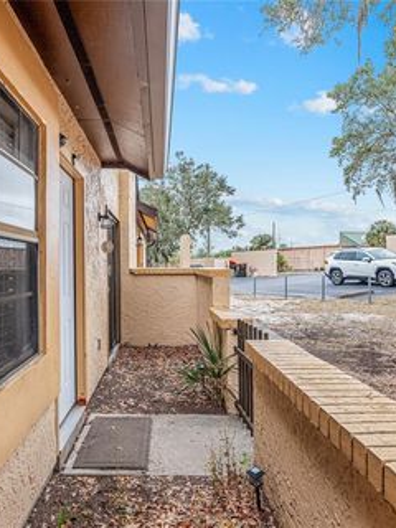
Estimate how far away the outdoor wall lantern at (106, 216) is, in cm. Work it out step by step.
Endpoints: (99, 212), (114, 229)
Real size ~ 31.1 cm
Size in pixels = sqrt((114 - 99)**2 + (229 - 212)**2) = 23 px
Focal length ~ 480 px
Distance = focal length * real size / size in pixels = 480 * 31.1 / 23 = 649.0 cm
